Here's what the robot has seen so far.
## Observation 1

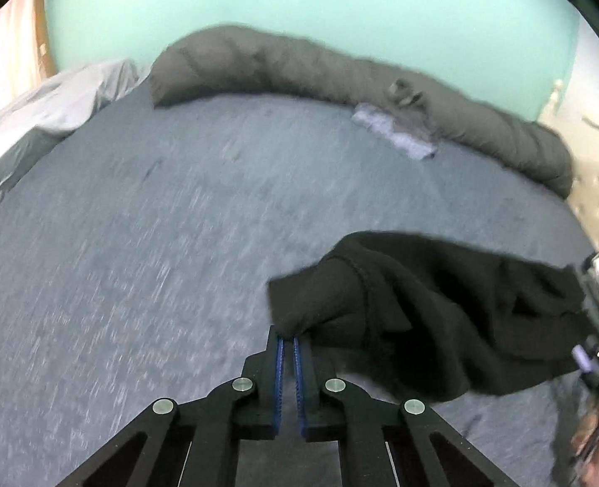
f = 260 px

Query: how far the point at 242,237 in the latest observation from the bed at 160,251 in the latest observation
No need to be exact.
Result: A string stretched from the point at 242,237 in the latest observation to the bed at 160,251 in the latest observation would measure 0.10m.
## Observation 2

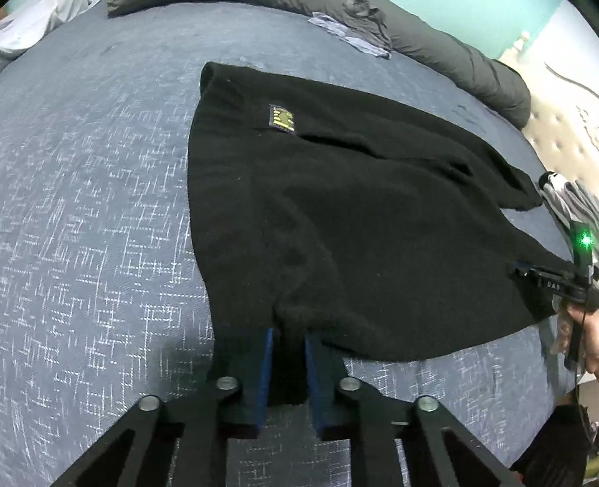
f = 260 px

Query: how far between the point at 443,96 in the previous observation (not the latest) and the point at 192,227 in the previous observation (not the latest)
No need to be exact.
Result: Between the point at 443,96 in the previous observation (not the latest) and the point at 192,227 in the previous observation (not the latest), the distance is 0.91m.
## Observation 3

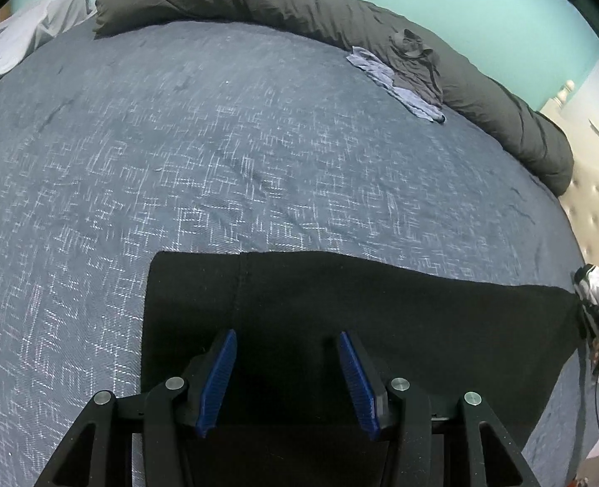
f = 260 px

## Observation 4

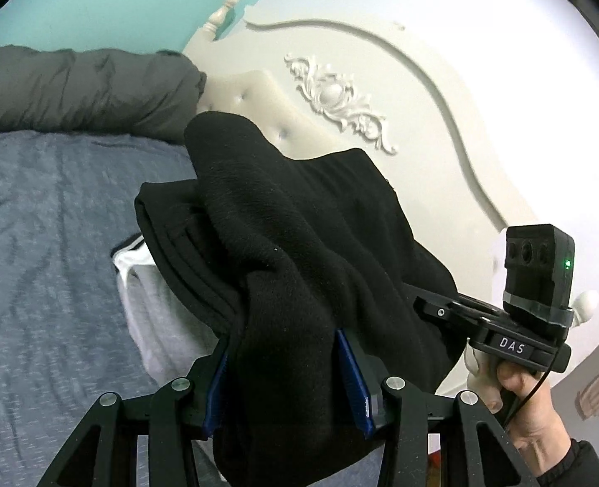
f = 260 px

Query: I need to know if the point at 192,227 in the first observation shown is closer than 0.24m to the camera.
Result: No.
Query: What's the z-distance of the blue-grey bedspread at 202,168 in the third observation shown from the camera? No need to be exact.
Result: The estimated depth of the blue-grey bedspread at 202,168 in the third observation shown from the camera is 0.19m.
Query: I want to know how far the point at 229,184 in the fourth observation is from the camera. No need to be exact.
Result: Relative to the camera, the point at 229,184 in the fourth observation sits at a depth of 0.11m.
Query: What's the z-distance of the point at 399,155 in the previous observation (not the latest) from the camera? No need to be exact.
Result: From the lens, the point at 399,155 in the previous observation (not the latest) is about 0.30m away.
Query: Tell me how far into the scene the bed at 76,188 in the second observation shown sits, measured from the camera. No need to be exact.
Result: The bed at 76,188 in the second observation shown is at a depth of 0.14m.
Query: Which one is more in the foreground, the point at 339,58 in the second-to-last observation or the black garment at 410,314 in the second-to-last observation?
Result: When the point at 339,58 in the second-to-last observation and the black garment at 410,314 in the second-to-last observation are compared by distance to the camera, the closer is the black garment at 410,314 in the second-to-last observation.
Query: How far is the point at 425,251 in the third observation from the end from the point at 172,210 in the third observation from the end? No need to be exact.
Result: Between the point at 425,251 in the third observation from the end and the point at 172,210 in the third observation from the end, the distance is 0.20m.
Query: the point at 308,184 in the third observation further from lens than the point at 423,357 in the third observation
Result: Yes.
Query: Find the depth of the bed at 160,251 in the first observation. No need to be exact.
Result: The scene depth at the bed at 160,251 in the first observation is 0.28m.
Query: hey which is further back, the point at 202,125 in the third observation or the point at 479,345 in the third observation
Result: Given the point at 202,125 in the third observation and the point at 479,345 in the third observation, the farther one from the lens is the point at 202,125 in the third observation.
